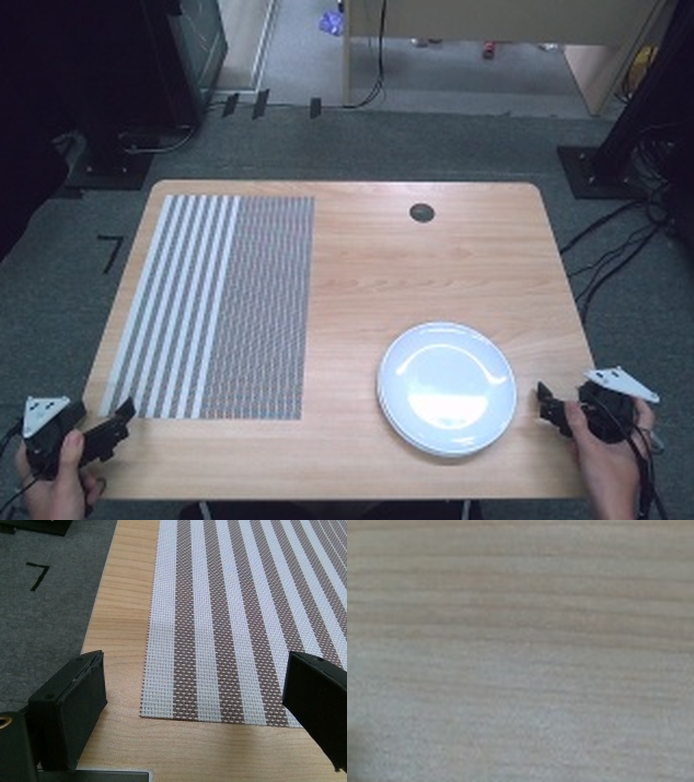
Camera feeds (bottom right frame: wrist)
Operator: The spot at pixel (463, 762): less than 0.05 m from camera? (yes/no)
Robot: no
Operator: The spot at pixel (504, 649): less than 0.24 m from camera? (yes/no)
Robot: yes
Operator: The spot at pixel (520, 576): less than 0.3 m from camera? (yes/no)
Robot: yes
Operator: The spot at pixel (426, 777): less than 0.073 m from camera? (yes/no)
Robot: no
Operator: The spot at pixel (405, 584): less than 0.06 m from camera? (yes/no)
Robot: no
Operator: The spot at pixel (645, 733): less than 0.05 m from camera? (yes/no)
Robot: no
